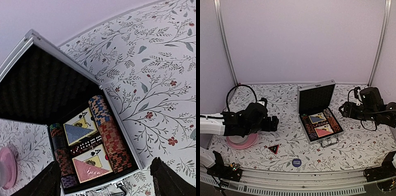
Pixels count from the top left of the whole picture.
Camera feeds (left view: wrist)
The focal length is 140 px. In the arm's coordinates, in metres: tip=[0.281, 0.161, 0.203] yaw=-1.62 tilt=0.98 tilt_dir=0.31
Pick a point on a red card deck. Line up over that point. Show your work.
Red card deck: pixel (89, 166)
Going straight down, the gripper lands at: (151, 159)
Offset right in the image ≈ -0.129 m
Offset up in the image ≈ -0.010 m
Image right, in the arm's axes = (cos(yaw), sin(yaw)) = (cos(-1.62), sin(-1.62)) = (-0.049, -0.999)
Image up, in the arm's axes = (-sin(yaw), cos(yaw)) = (0.999, -0.049)
Move = offset right × image right + offset up × image up = -0.129 × (-0.049, -0.999) + (-0.010) × (0.999, -0.049) = (-0.004, 0.129) m
Target = tip + move = (0.281, 0.161) + (-0.004, 0.129) = (0.277, 0.290) m
Distance to move = √((-0.004)² + 0.129²) = 0.129 m
Lined up before the move (within 0.02 m)? 0.129 ≥ 0.02, so no
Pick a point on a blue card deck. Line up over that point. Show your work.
Blue card deck: pixel (79, 130)
Going straight down, the gripper lands at: (151, 159)
Offset right in the image ≈ -0.158 m
Offset up in the image ≈ 0.075 m
Image right, in the arm's axes = (cos(yaw), sin(yaw)) = (cos(-1.62), sin(-1.62)) = (-0.049, -0.999)
Image up, in the arm's axes = (-sin(yaw), cos(yaw)) = (0.999, -0.049)
Move = offset right × image right + offset up × image up = -0.158 × (-0.049, -0.999) + 0.075 × (0.999, -0.049) = (0.083, 0.154) m
Target = tip + move = (0.281, 0.161) + (0.083, 0.154) = (0.364, 0.315) m
Distance to move = √(0.083² + 0.154²) = 0.175 m
Lined up before the move (within 0.02 m)? 0.175 ≥ 0.02, so no
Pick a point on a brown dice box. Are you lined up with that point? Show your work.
Brown dice box: pixel (84, 143)
Going straight down, the gripper lands at: (151, 159)
Offset right in the image ≈ -0.145 m
Offset up in the image ≈ 0.043 m
Image right, in the arm's axes = (cos(yaw), sin(yaw)) = (cos(-1.62), sin(-1.62)) = (-0.049, -0.999)
Image up, in the arm's axes = (-sin(yaw), cos(yaw)) = (0.999, -0.049)
Move = offset right × image right + offset up × image up = -0.145 × (-0.049, -0.999) + 0.043 × (0.999, -0.049) = (0.050, 0.143) m
Target = tip + move = (0.281, 0.161) + (0.050, 0.143) = (0.331, 0.304) m
Distance to move = √(0.050² + 0.143²) = 0.151 m
Lined up (within 0.02 m)? 0.151 ≥ 0.02, so no
